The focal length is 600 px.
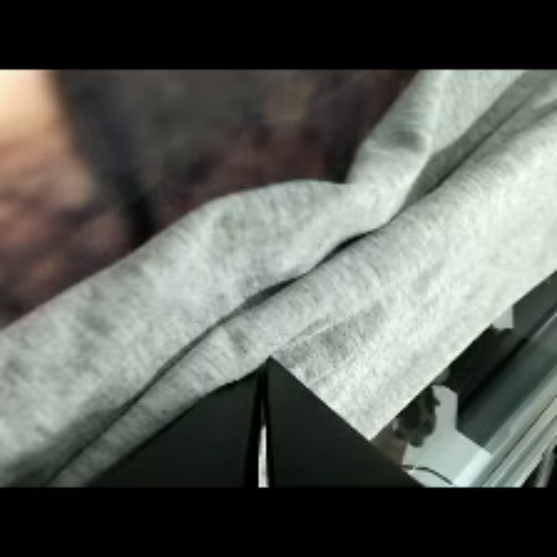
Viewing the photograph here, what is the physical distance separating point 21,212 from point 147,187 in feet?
0.088

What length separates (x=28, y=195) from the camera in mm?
112

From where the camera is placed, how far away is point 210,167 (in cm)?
13.5

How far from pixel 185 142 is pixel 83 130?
23 mm

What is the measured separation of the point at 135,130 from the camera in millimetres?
120

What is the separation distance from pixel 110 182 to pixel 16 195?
0.019 m

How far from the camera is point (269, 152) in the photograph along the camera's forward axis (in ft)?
0.475

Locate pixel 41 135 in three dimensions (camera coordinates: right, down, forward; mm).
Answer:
(-40, -28, 108)

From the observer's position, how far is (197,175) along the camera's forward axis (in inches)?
5.26

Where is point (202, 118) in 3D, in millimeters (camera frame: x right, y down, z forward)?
(-12, -37, 129)

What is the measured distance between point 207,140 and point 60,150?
0.033m

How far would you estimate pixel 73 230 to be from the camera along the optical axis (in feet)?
0.393

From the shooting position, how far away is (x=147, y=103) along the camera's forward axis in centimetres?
11.9

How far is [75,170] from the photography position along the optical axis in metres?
0.115

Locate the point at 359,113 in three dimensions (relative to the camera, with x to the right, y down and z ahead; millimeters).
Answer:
(27, -47, 159)

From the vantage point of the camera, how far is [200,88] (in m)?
0.125

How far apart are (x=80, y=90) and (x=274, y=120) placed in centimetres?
4.9
